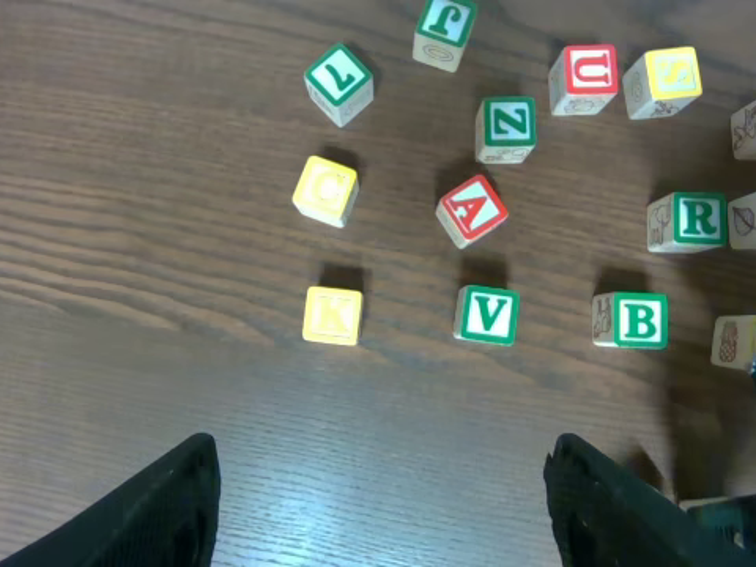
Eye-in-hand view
Prompt: sideways and vertical correction to aim the gripper at the small wooden cube at column 337, row 77? (Unit: millimetres) Answer in JSON. Count right and down as positive.
Response: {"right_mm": -24, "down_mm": -49}

Prompt: In the approach direction, what's the distance between the fingertips and the yellow cube at column 328, row 189? (Unit: millimetres) Answer in JSON.
Response: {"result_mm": 214}

Prompt: How far is it, along the gripper's heading, from the fingertips to the yellow block at column 331, row 328? (Unit: millimetres) Answer in JSON.
Response: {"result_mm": 173}

Prompt: aim check on the yellow cube at column 328, row 189, tolerance 40 mm
Answer in JSON.
Response: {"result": true}

